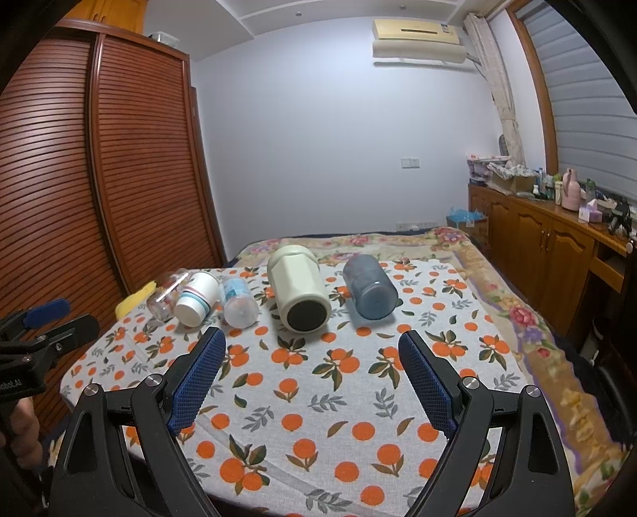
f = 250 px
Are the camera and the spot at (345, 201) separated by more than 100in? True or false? False
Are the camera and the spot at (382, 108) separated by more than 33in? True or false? True
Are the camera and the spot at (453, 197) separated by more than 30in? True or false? True
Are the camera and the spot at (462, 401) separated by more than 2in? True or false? True
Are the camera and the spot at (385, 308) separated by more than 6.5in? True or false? True
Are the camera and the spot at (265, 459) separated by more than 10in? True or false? False
